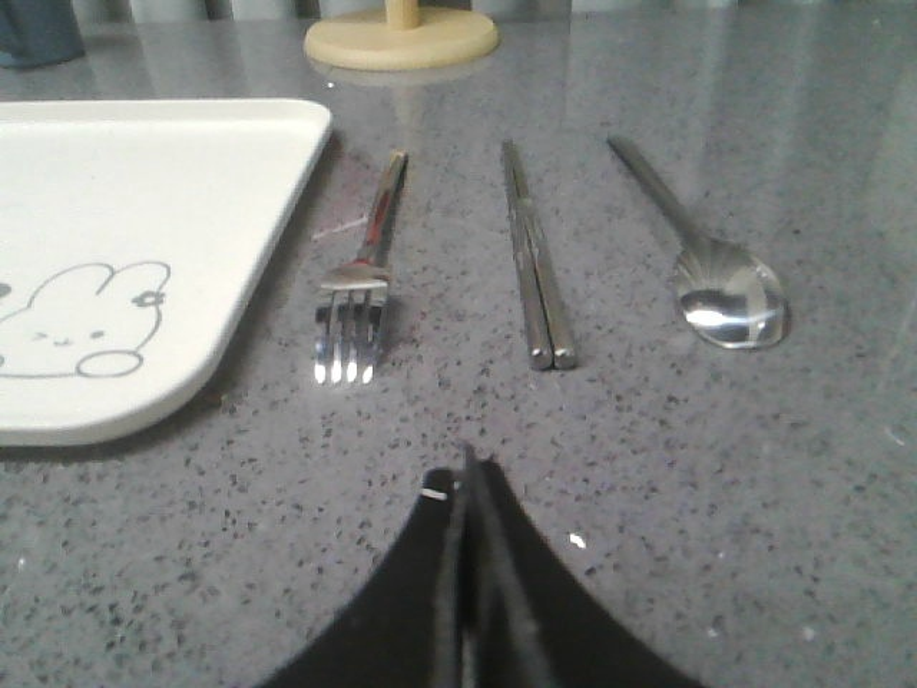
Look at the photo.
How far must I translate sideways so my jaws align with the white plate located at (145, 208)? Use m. Approximately 0.144 m left.
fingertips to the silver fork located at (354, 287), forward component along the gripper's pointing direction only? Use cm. That'd be 12.7 cm.
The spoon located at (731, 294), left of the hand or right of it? Pretty sure it's right.
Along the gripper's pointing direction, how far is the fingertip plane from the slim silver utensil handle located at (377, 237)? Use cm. About 18.6 cm.
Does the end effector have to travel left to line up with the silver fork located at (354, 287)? Yes.
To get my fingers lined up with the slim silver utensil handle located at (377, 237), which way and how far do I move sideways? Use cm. Just about 3.6 cm left.
